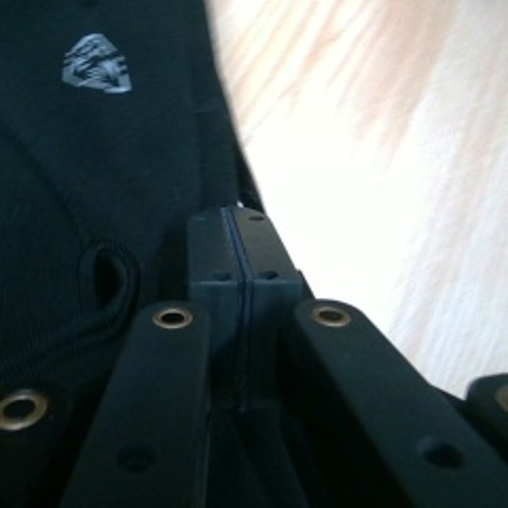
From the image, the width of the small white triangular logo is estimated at 16 mm.
